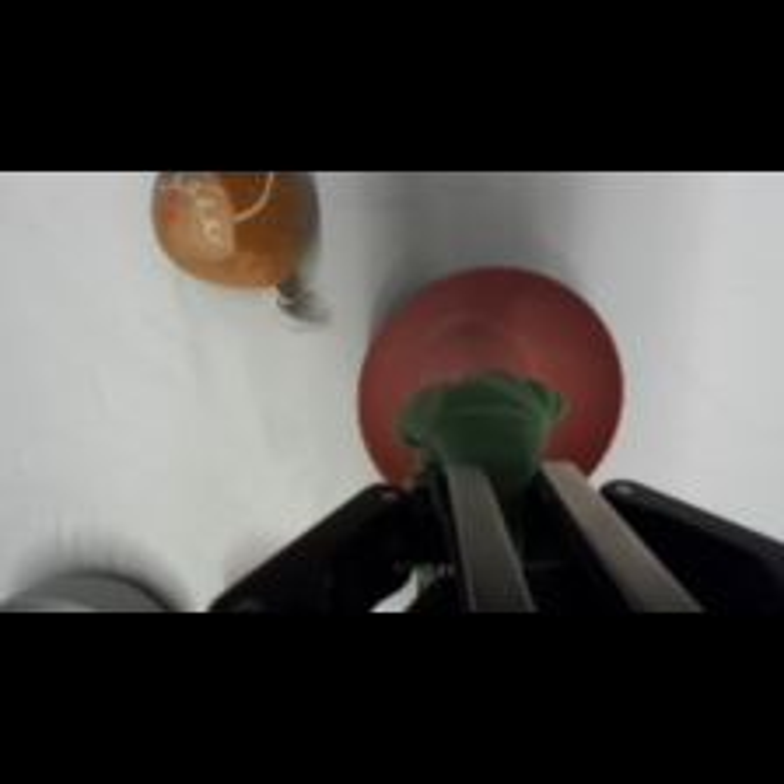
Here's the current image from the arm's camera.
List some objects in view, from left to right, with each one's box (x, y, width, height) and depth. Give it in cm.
- orange-brown gingerbread toy: [154, 172, 150, 115], 22.9 cm
- red bowl: [360, 270, 263, 213], 30.2 cm

